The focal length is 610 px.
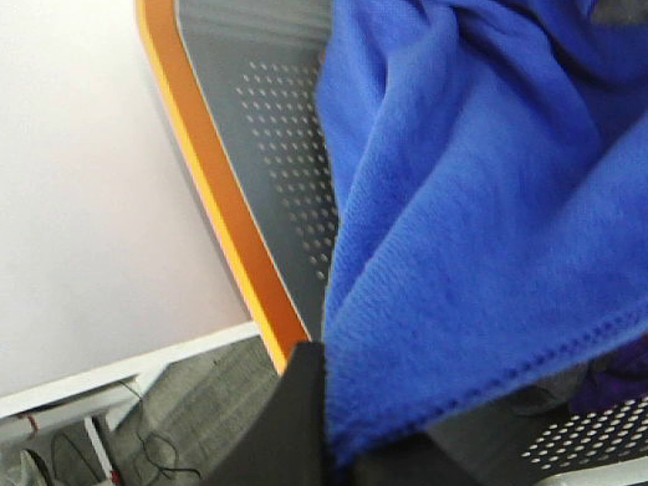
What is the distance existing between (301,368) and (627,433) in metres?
0.278

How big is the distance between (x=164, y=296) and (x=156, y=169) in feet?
0.299

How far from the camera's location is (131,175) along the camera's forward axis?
390 mm

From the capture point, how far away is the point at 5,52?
0.380 metres

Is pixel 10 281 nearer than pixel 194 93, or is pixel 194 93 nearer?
pixel 10 281

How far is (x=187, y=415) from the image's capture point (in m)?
2.093

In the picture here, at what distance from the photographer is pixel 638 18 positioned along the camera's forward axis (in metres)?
0.333

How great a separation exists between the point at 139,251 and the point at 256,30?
7.04 inches

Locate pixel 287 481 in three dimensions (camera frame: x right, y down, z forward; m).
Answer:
(-0.004, 0.028, 0.073)

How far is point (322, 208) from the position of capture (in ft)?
1.335

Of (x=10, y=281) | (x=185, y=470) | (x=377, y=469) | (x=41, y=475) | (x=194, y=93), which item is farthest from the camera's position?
(x=41, y=475)

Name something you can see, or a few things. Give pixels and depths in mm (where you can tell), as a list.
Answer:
- royal-blue plush towel (501, 201)
- grey perforated basket (265, 117): 406 mm

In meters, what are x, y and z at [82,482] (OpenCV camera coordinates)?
(-0.955, 0.949, 2.485)

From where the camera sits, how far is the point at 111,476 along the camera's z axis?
92.56 inches

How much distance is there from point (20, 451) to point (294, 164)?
8.708 feet

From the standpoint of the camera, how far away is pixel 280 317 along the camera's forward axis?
0.337m

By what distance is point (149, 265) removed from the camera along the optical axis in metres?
0.368

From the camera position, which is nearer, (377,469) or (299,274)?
(377,469)
